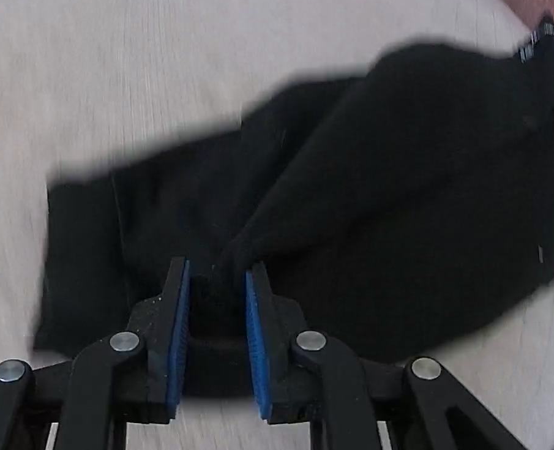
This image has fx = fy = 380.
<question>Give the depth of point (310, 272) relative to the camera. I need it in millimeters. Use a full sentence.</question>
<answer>The camera is separated from point (310, 272) by 141 mm.</answer>
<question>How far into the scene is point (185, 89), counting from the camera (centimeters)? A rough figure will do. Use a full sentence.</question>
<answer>From the viewpoint of this photo, point (185, 89) is 23 cm away.</answer>
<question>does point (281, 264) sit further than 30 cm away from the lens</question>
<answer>no</answer>
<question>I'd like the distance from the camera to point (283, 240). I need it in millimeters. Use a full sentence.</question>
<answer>From the lens, point (283, 240) is about 133 mm away.</answer>
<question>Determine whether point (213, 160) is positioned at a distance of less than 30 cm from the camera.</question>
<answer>yes</answer>
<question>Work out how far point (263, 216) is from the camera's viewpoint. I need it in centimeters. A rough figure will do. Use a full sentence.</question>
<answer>From where the picture was taken, point (263, 216) is about 14 cm away.</answer>
